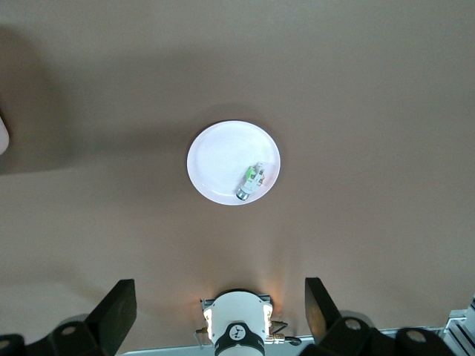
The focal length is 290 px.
Question: How far off is the plate at 228,147 from the hand's fingertips?
(A) 193 millimetres
(B) 904 millimetres
(C) 1959 millimetres
(D) 417 millimetres
Answer: (D) 417 millimetres

